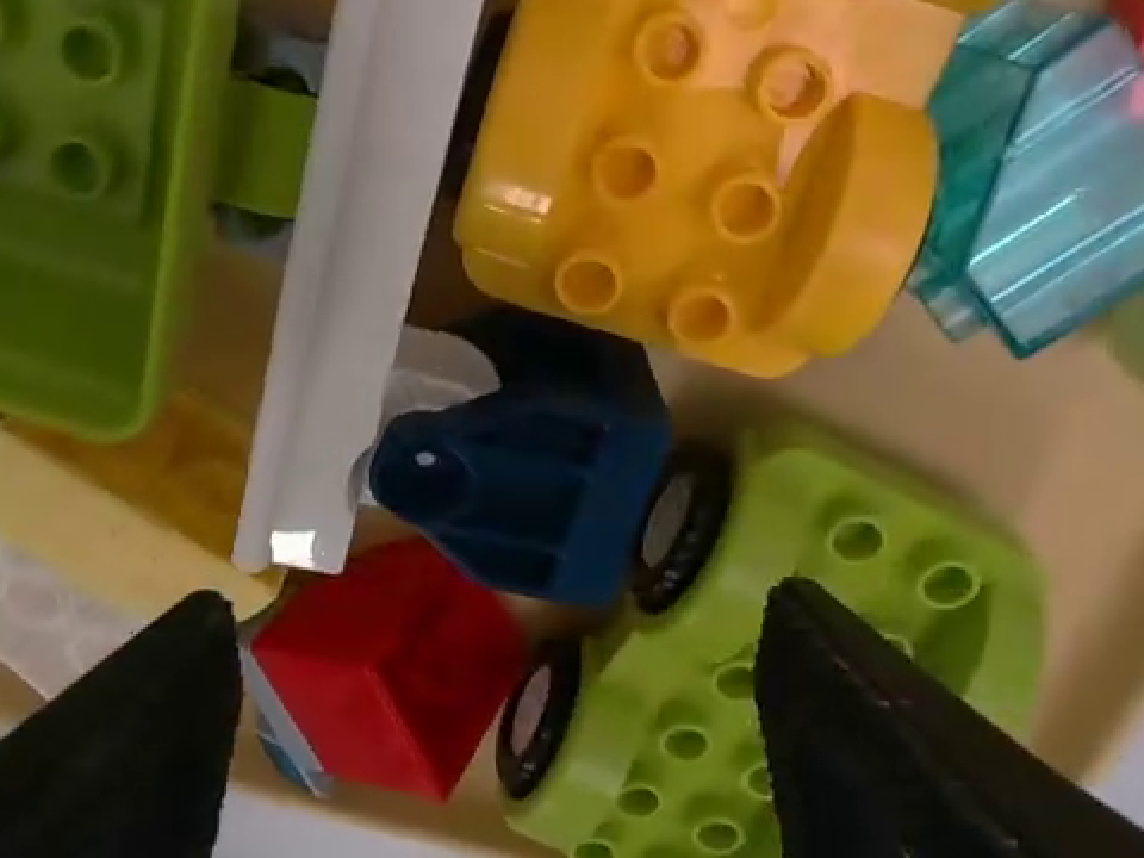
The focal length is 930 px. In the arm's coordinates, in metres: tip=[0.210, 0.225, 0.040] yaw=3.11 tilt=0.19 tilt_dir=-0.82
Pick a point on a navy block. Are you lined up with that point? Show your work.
Navy block: at (537, 468)
Going straight down, the gripper lands at: (535, 466)
Gap right in the image ≈ 0.000 m
Gap up in the image ≈ 0.000 m
Image right, in the arm's axes = (cos(yaw), sin(yaw)) = (cos(3.11), sin(3.11)) = (-1.000, 0.032)
Image up, in the arm's axes = (-sin(yaw), cos(yaw)) = (-0.032, -1.000)
Move = gap right × image right + gap up × image up = 0.000 × (-1.000, 0.032) + 0.000 × (-0.032, -1.000) = (0.000, 0.000) m
Target = tip + move = (0.210, 0.225) + (0.000, 0.000) = (0.210, 0.225) m
Length of the move = √(0.000² + 0.000²) = 0.000 m
Lined up (within 0.02 m)? 0.000 < 0.02, so yes
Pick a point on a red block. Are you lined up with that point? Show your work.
Red block: at (396, 668)
Going straight down, the gripper lands at: (535, 466)
Gap right in the image ≈ -0.025 m
Gap up in the image ≈ -0.047 m
Image right, in the arm's axes = (cos(yaw), sin(yaw)) = (cos(3.11), sin(3.11)) = (-1.000, 0.032)
Image up, in the arm's axes = (-sin(yaw), cos(yaw)) = (-0.032, -1.000)
Move = gap right × image right + gap up × image up = -0.025 × (-1.000, 0.032) + (-0.047) × (-0.032, -1.000) = (0.027, 0.046) m
Target = tip + move = (0.210, 0.225) + (0.027, 0.046) = (0.237, 0.271) m
Length of the move = √(0.027² + 0.046²) = 0.053 m
Lined up (within 0.02 m)? 0.053 ≥ 0.02, so no
